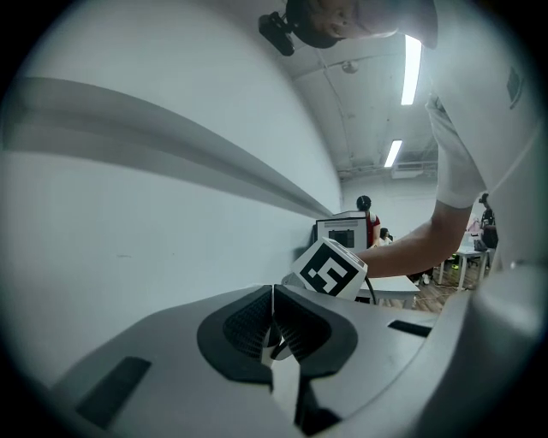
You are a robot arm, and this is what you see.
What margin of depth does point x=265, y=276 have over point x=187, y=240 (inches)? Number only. 15.9
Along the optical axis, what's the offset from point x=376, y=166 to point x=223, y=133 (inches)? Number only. -111.8
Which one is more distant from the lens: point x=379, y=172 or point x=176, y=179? point x=379, y=172
